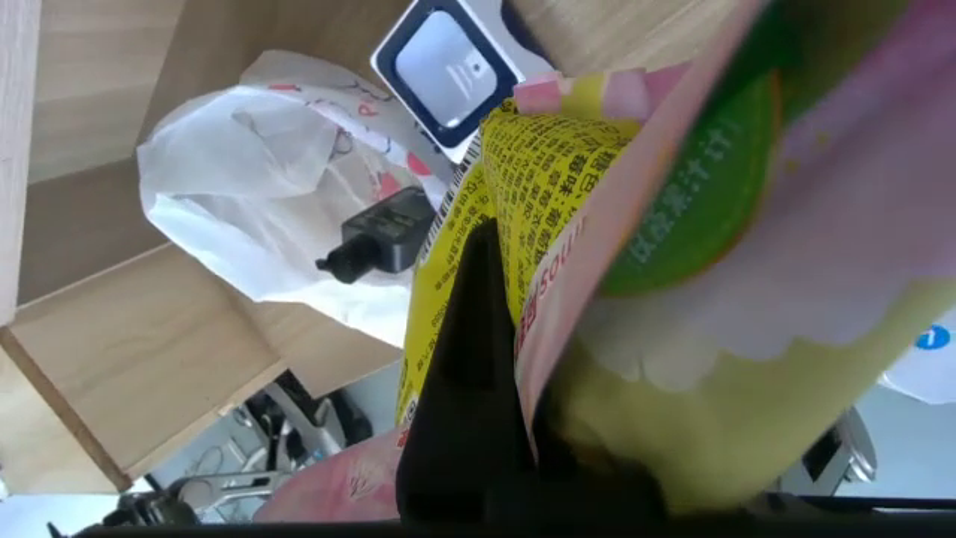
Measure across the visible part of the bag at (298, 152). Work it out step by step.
True span ≈ 23.3 cm
Edge pixels: (252, 299), (327, 63)
Span in the image = sqrt((327 - 252)^2 + (299 - 63)^2) = 248 px
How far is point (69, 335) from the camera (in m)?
0.646
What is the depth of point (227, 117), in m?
0.474
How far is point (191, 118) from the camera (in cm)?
43.1
